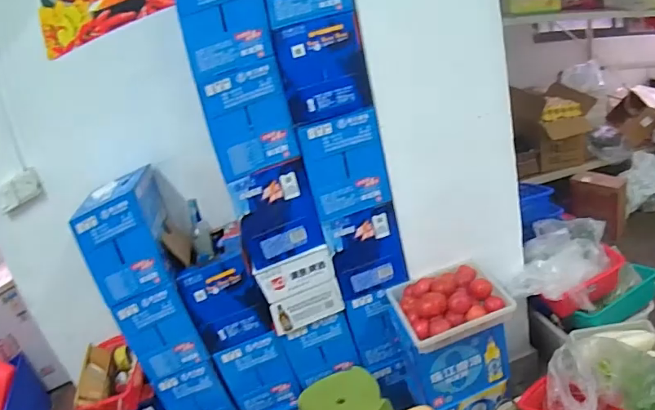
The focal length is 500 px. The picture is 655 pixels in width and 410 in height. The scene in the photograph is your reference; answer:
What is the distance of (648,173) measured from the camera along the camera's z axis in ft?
8.033

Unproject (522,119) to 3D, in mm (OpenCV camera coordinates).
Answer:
(984, -478, 2479)

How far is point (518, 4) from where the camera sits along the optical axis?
2.068 meters

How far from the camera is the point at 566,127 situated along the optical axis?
7.906ft

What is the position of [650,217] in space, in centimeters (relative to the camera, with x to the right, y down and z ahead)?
(177.5, 0.5, 239.6)

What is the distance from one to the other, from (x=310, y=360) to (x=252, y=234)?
408 millimetres

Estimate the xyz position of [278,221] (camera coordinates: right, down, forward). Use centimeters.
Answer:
(-12.5, 3.9, 128.3)

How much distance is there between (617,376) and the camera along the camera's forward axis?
1102 millimetres

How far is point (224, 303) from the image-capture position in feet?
4.242

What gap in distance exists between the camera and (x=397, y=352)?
4.885 feet

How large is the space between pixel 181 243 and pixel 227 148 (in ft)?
0.910

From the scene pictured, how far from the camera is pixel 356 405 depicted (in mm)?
1275

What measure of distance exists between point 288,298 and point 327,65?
1.996 ft

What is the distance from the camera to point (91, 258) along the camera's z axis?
108.9 cm

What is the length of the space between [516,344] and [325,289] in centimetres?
79.8

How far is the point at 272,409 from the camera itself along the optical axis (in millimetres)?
1392
